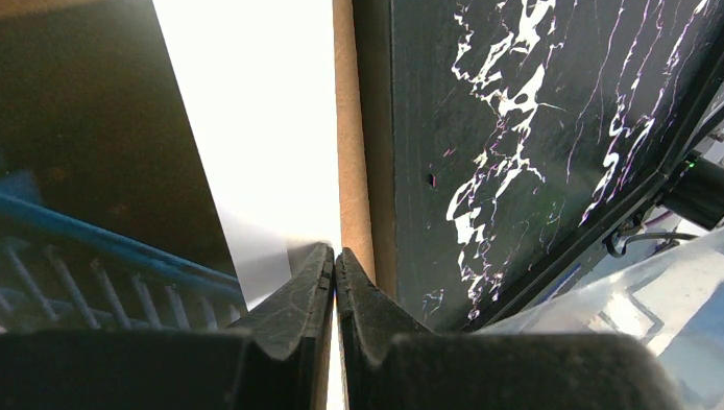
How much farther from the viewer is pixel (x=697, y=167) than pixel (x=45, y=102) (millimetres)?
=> 405 millimetres
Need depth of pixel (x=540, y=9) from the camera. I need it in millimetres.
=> 158 millimetres
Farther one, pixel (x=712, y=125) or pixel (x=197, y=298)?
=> Pixel (x=712, y=125)
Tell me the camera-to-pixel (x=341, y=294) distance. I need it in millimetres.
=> 98 millimetres
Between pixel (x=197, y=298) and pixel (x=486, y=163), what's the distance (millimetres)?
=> 132 millimetres
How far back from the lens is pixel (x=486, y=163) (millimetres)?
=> 198 millimetres
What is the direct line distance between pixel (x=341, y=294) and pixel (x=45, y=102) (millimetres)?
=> 66 millimetres
